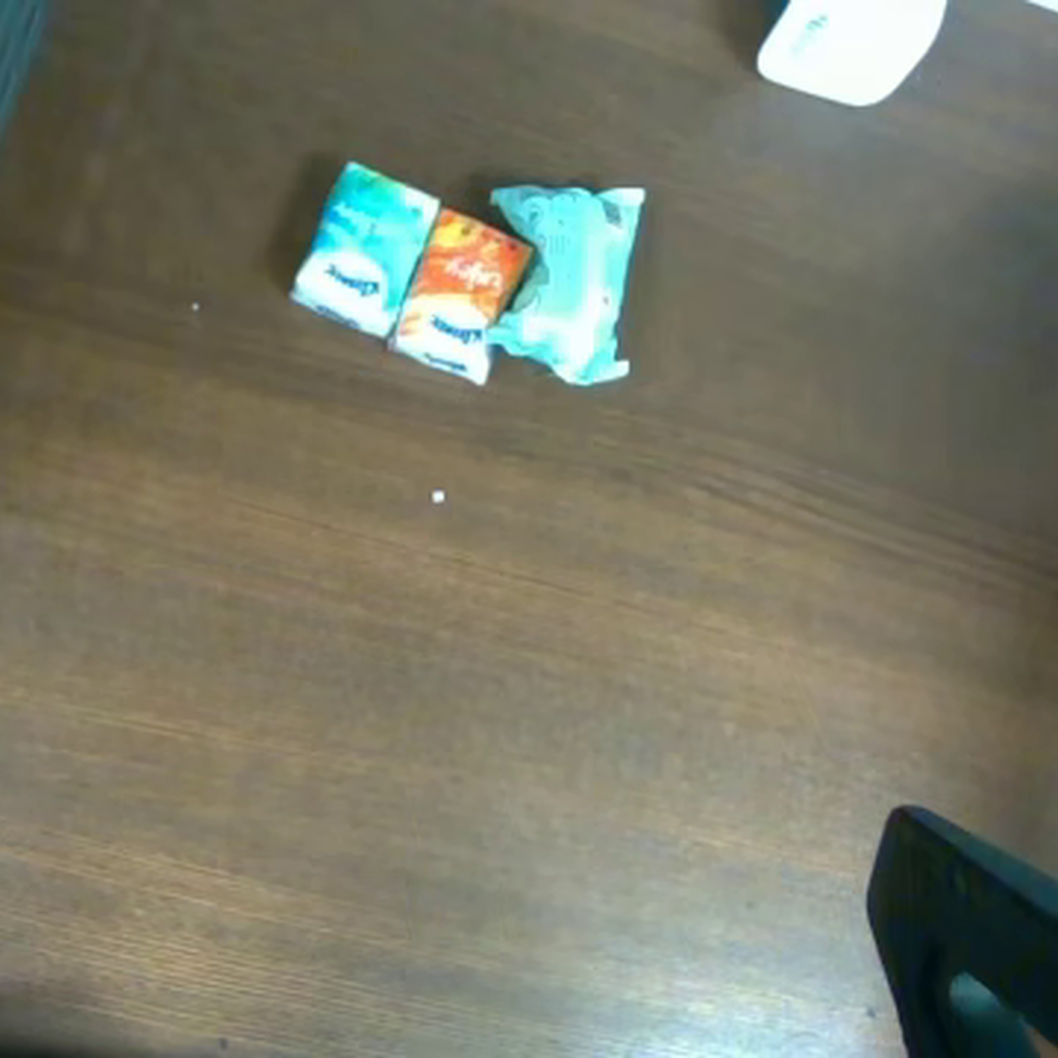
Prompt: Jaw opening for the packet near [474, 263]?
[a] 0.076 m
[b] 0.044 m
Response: [b] 0.044 m

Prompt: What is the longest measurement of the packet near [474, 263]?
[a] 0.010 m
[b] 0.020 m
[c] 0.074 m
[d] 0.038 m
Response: [c] 0.074 m

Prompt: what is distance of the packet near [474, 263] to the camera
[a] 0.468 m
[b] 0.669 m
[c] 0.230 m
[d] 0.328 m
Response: [a] 0.468 m

